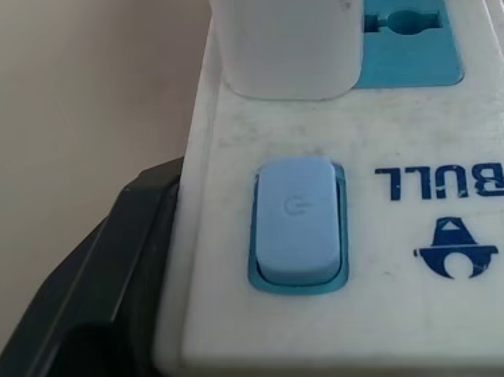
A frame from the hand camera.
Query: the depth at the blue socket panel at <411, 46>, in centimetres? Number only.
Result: 9.4
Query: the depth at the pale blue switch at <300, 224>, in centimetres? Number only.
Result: 7.0
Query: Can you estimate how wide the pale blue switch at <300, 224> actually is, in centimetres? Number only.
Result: 1.1
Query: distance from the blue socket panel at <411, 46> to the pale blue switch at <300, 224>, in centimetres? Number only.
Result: 4.2
